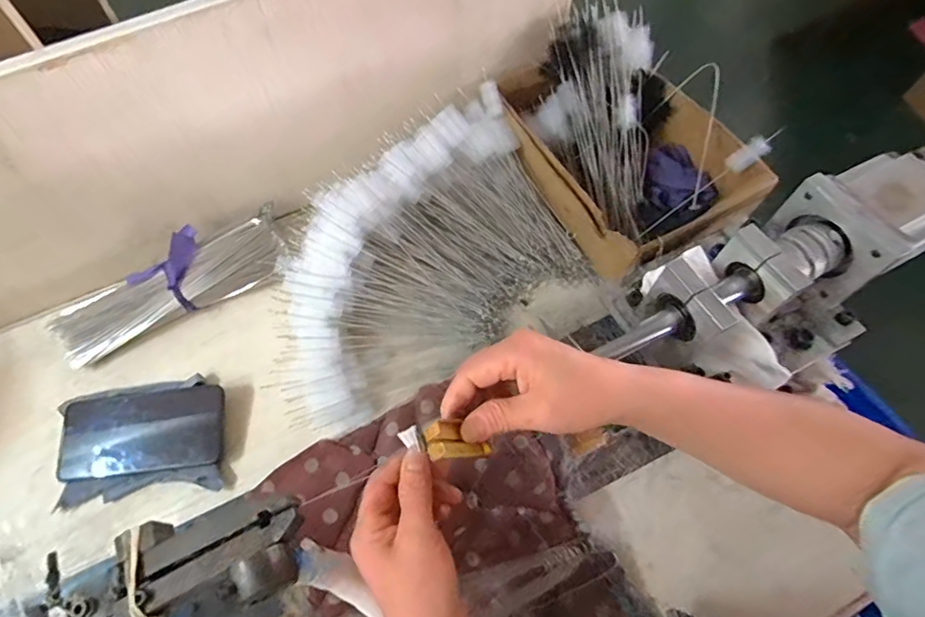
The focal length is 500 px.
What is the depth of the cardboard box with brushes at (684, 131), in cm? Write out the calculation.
Edge pixels: (527, 65), (663, 253)
True span ≈ 26.4 cm
Span in pixels = √((663 - 527)² + (253 - 65)²) = 232 px
Depth = focal length · true span / span in pixels = 500 · 26.4 / 232 = 56.9 cm
